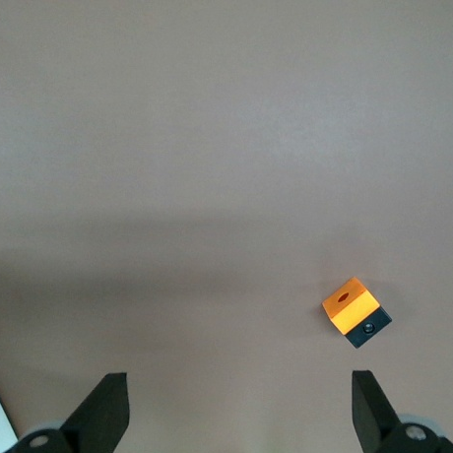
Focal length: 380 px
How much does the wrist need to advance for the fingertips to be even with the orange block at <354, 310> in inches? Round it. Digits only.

16

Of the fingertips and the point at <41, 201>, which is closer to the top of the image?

the point at <41, 201>

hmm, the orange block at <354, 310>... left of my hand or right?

right

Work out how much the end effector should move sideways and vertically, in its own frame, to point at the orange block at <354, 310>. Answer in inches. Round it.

6 to the right, 4 down

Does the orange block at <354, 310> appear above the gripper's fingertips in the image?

yes

